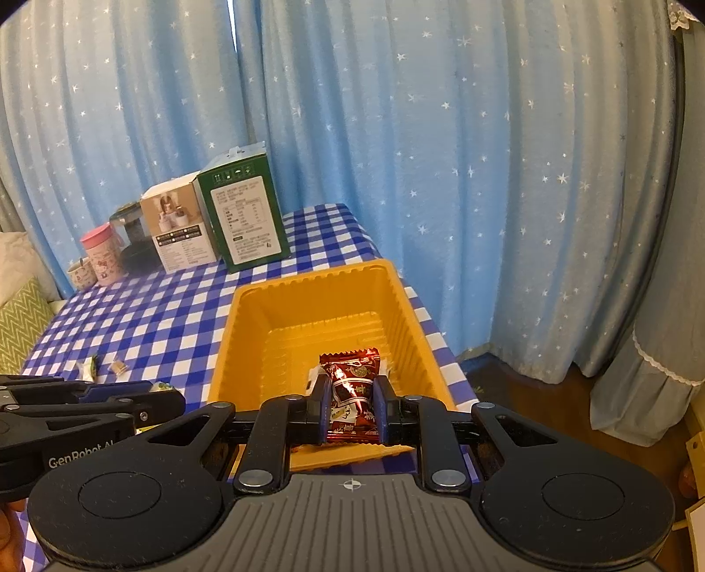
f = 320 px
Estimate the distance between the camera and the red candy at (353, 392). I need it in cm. 13.3
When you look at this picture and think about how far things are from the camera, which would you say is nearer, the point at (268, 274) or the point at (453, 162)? point at (268, 274)
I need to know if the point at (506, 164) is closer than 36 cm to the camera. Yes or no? no
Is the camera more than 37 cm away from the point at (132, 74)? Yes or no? yes
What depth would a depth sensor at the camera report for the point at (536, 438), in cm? 6.9
